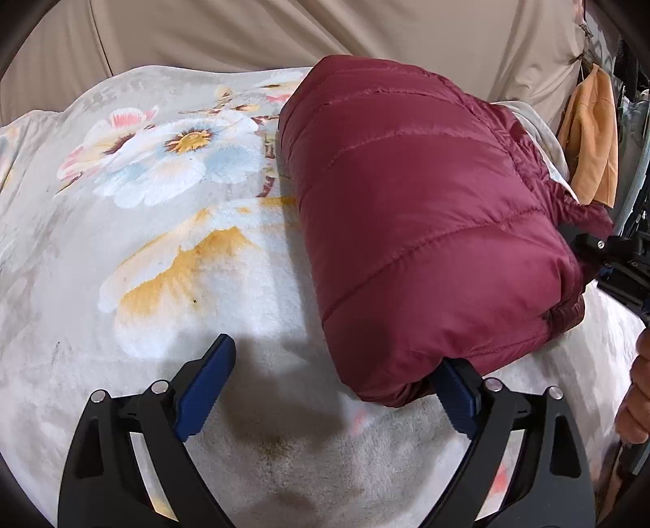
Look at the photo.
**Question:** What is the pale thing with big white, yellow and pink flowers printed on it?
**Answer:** A floral blanket or bedspread

**Question:** How long would a straight line from the floral fleece blanket located at <162, 227> to the maroon quilted puffer jacket located at <422, 219> be (inches)? Just the number.
**Answer:** 6.8

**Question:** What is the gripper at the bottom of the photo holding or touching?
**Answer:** Its right jaw appears to be touching the maroon puffer jacket, but nothing is clamped between its two jaws.

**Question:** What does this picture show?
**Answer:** A folded maroon puffer jacket is held up over a pale floral blanket, with black gripper jaws in the foreground and hanging clothes in the background.

